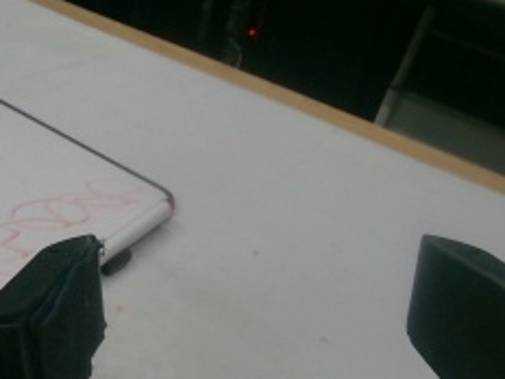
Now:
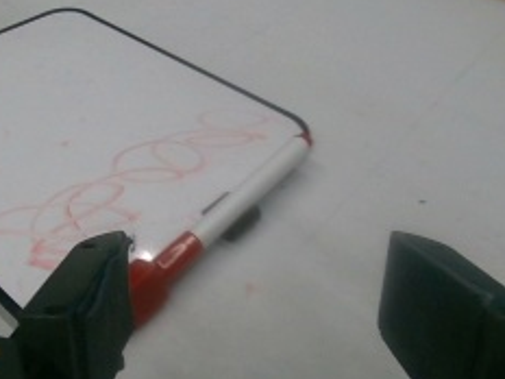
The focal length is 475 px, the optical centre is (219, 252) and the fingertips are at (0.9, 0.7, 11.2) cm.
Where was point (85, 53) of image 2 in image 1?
out of view
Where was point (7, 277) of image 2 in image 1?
out of view
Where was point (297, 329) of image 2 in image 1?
[156, 338]
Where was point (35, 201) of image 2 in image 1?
out of view
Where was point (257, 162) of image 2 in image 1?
[130, 217]
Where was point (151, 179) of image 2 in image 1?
[43, 227]
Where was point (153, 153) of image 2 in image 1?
[46, 208]
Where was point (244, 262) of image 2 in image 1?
[116, 290]
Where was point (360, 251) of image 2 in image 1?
[208, 285]
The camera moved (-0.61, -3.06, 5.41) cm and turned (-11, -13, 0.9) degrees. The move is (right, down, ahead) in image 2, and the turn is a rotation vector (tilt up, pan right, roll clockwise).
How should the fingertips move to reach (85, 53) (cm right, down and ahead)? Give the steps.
In image 1: out of view, so can't triangulate
Estimated depth: about 27.7 cm
Right of the camera = (x - centre x) * depth / focal length = (85 - 219) * 27.7 / 475 = -7.8 cm
Down from the camera = (y - centre y) * depth / focal length = (53 - 252) * 27.7 / 475 = -11.6 cm
Offset = (right, down, depth) - fingertips = (-7.8, -11.6, 27.7) - (0.9, 0.7, 11.2) = (-8.7, -12.3, 16.5) cm
Would closing now pinch that exact spot? no
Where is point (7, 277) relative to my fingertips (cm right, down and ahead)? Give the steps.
In image 1: out of view, so can't triangulate
Estimated depth: about 17.6 cm
Right of the camera = (x - centre x) * depth / focal length = (7 - 219) * 17.6 / 475 = -7.9 cm
Down from the camera = (y - centre y) * depth / focal length = (277 - 252) * 17.6 / 475 = 0.9 cm
Offset = (right, down, depth) - fingertips = (-7.9, 0.9, 17.6) - (0.9, 0.7, 11.2) = (-8.8, 0.2, 6.4) cm
Would closing now pinch that exact spot? no
